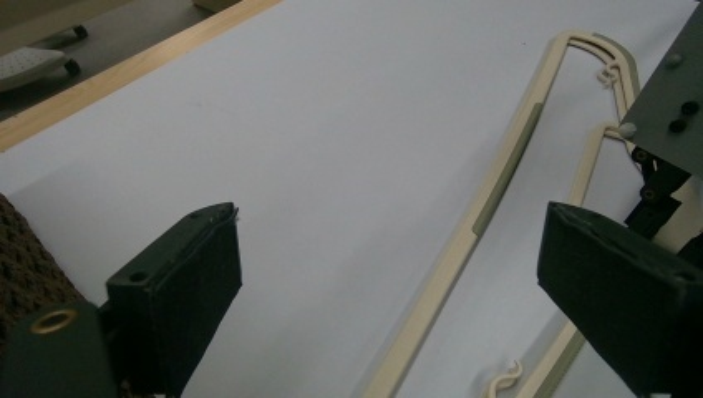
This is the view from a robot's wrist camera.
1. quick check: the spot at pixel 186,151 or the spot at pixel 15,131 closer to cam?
the spot at pixel 186,151
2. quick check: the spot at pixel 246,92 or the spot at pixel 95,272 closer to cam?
the spot at pixel 95,272
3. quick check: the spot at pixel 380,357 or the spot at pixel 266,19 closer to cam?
the spot at pixel 380,357
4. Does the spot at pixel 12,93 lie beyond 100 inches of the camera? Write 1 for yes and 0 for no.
0
